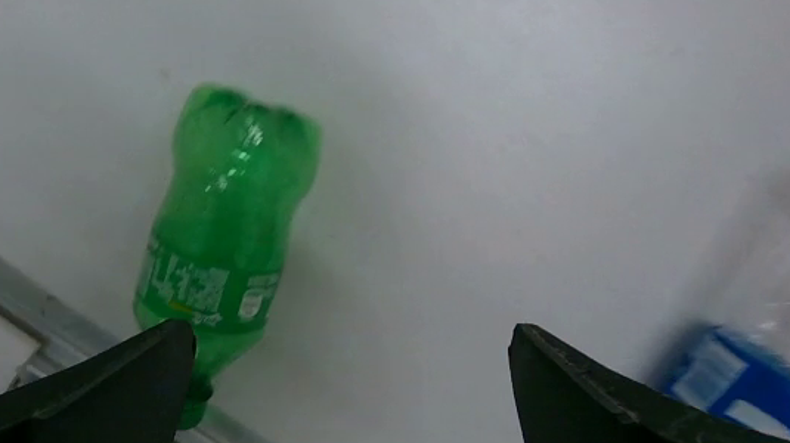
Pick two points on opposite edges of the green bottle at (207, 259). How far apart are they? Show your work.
True size ≈ 5.7 cm
Endpoints: (149, 240), (278, 283)
Size in the image = √((278 − 149)² + (283 − 240)²) = 136 px
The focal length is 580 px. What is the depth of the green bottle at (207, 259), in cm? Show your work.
Distance = focal length × true size ÷ size in the image = 580 × 5.7 ÷ 136 = 24.3 cm
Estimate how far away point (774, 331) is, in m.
0.313
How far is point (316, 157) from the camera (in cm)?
28.2
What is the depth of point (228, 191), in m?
0.230
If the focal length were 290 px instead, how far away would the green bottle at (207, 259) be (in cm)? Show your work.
Distance = focal length × true size ÷ size in the image = 290 × 5.7 ÷ 136 = 12.2 cm
